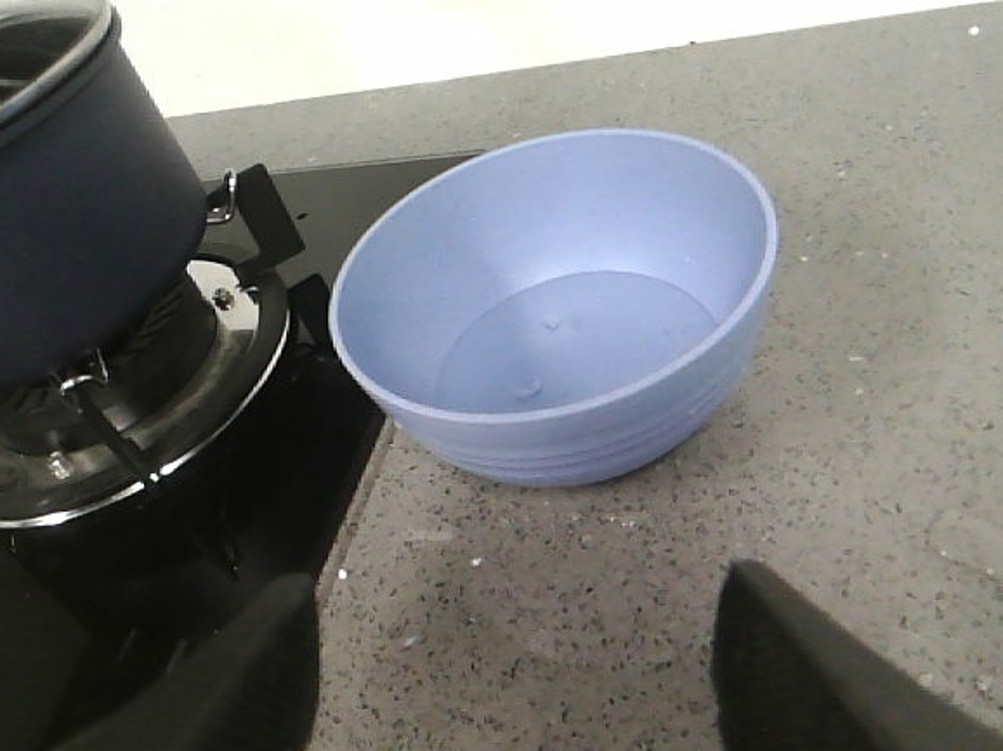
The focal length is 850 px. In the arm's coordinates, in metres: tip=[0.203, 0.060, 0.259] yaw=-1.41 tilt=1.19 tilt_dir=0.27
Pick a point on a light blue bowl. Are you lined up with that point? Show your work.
Light blue bowl: at (559, 313)
Where the gripper would land if lowered vertically: below the picture
Offset right in the picture ≈ -0.013 m
Offset up in the picture ≈ 0.216 m
Picture right, in the arm's axes = (cos(yaw), sin(yaw)) = (cos(-1.41), sin(-1.41)) = (0.160, -0.987)
Picture up, in the arm's axes = (-sin(yaw), cos(yaw)) = (0.987, 0.160)
Move = offset right · picture right + offset up · picture up = -0.013 · (0.160, -0.987) + 0.216 · (0.987, 0.160) = (0.211, 0.047) m
Goal = tip + move = (0.203, 0.060) + (0.211, 0.047) = (0.414, 0.107) m
Length of the move = √(0.211² + 0.047²) = 0.216 m
Lined up (within 0.02 m)? 0.216 ≥ 0.02, so no
